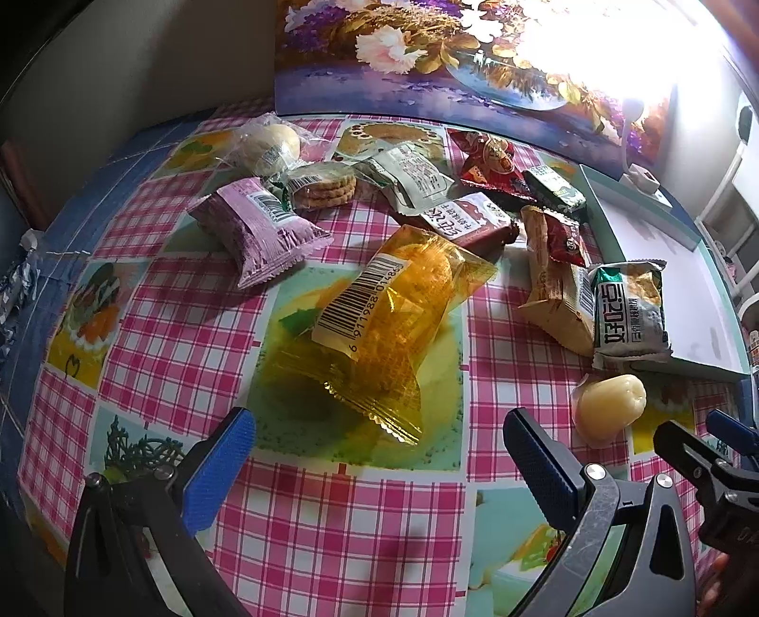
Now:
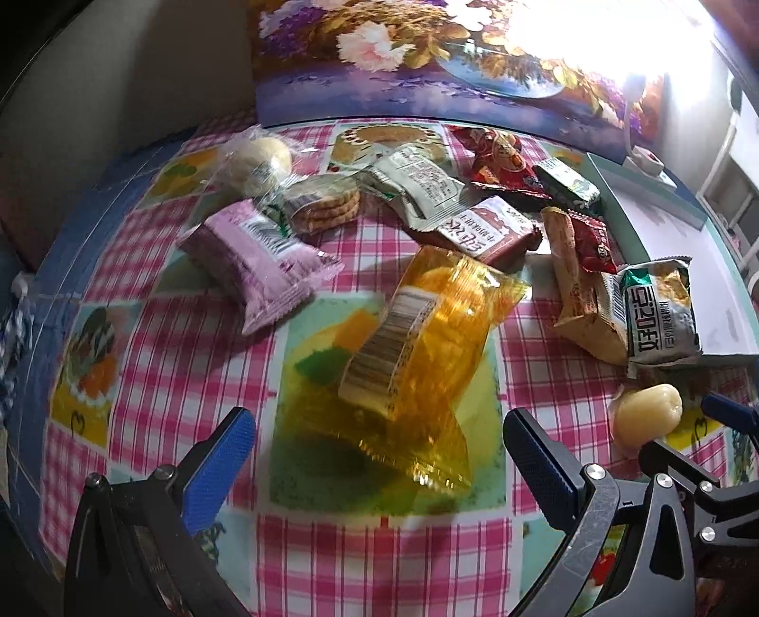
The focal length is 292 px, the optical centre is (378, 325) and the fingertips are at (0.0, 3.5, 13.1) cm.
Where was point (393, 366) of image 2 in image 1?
[358, 313]
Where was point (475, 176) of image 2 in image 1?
[464, 174]
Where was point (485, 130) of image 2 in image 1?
[479, 134]
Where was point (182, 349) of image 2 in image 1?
[181, 302]
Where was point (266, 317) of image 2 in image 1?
[260, 275]
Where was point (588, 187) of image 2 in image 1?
[575, 194]
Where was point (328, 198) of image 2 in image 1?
[327, 180]
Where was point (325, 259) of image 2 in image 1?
[318, 232]
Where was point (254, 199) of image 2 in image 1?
[262, 178]
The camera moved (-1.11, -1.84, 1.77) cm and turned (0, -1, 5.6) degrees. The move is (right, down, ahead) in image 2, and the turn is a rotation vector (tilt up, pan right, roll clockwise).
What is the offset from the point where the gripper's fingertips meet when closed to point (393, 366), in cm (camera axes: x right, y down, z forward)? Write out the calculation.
Match in image 1: (358, 313)
Lens distortion: small
With the camera's turn undone = (358, 313) rotated by (0, 1, -5.6) degrees = (362, 315)
Disparity in y = 315 - 366 = -51 px
Pixels from centre = 315 - 325 = -10 px
Depth = (focal length · move down - pixels from centre · move ahead) / disparity = (292 · (-1.84) - (-10) · 1.77) / (-51) = (-537.28 - (-17.7)) / (-51) = -519.58 / (-51) = 10.2 cm
Right of the camera = (x - centre x) · depth / focal length = (393 - 378) · 10.2 / 292 = 0.5 cm
Down from the camera = (y - centre y) · depth / focal length = (366 - 325) · 10.2 / 292 = 1.4 cm
Offset = (right, down, depth) - fingertips = (0.5, 1.4, 10.2) - (0.0, 3.5, 13.1) = (0.5, -2.1, -2.9) cm
If I closed now, would that point be between the fingertips? no
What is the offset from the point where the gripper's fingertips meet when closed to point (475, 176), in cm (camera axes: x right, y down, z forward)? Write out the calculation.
Match in image 1: (464, 174)
Lens distortion: too large to triangulate
Depth by eye ≈ 19.2 cm
Right of the camera ≈ 7.4 cm
Down from the camera ≈ -11.4 cm
Offset = (right, down, depth) - fingertips = (7.4, -11.4, 19.2) - (0.0, 3.5, 13.1) = (7.4, -14.9, 6.1) cm
If I closed now, would that point be between the fingertips? no
